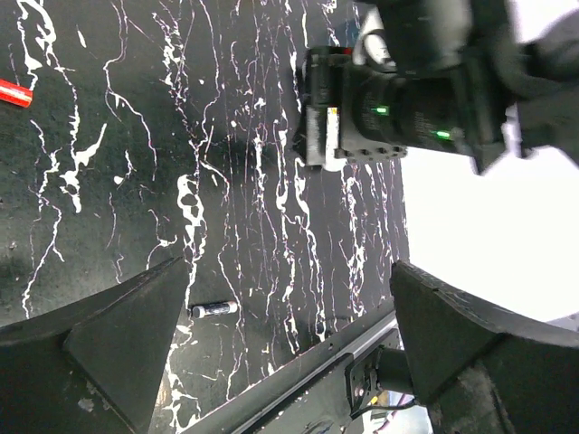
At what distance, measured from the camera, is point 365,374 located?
1.679ft

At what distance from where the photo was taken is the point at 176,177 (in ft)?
0.943

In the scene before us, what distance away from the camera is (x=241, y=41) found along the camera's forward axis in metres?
0.365

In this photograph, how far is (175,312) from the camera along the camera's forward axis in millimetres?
137

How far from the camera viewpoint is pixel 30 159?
0.670 ft

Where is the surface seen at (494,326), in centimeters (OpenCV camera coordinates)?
(4.5, 2.4, 7.8)

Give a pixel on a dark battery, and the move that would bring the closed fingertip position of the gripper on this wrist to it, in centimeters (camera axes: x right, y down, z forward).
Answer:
(213, 309), offset (-6.4, 5.6, 14.8)

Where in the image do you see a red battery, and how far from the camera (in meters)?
(14,92), 0.192 meters

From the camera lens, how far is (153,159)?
0.271 metres

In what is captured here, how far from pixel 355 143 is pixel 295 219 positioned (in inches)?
5.40

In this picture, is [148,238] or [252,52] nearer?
[148,238]

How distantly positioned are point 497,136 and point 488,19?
71mm

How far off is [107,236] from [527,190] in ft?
2.430

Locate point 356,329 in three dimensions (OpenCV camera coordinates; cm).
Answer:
(10.2, 16.8, 54.2)

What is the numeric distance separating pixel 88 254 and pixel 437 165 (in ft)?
2.374

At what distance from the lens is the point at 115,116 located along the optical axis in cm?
24.8

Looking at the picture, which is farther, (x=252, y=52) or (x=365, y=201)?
(x=365, y=201)

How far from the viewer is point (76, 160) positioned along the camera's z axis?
0.225m

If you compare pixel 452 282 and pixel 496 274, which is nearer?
pixel 496 274
